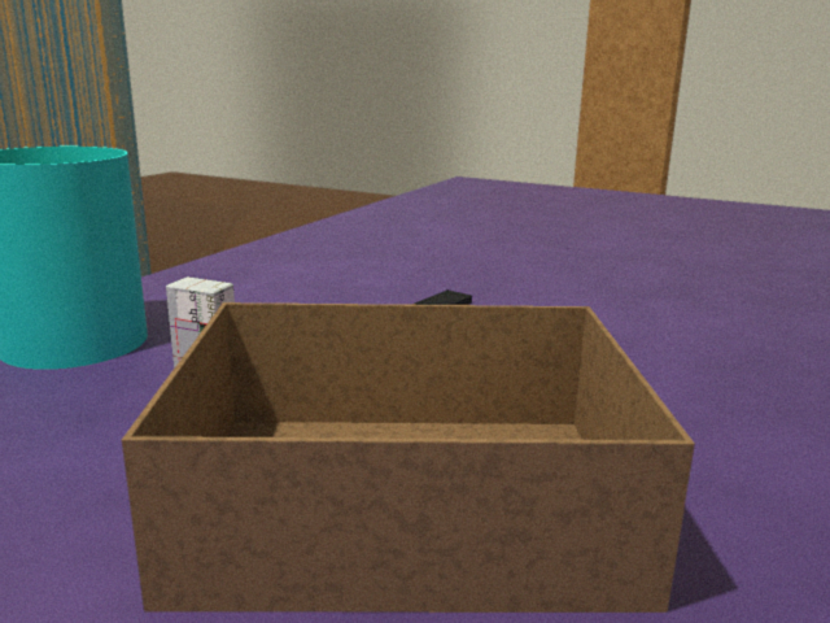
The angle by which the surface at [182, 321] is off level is 90°.
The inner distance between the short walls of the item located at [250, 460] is 17.5 cm.
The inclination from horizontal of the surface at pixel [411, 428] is 2°.
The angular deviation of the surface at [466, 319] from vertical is 0°.
